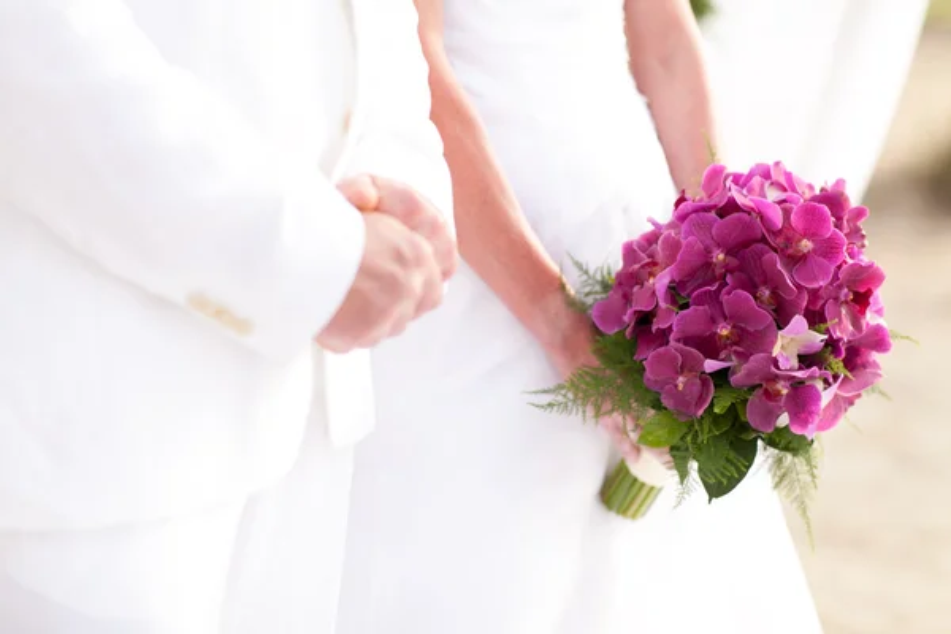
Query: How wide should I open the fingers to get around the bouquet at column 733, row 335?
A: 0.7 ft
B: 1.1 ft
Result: A
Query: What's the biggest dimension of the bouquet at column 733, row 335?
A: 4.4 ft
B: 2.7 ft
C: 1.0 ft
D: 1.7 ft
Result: C
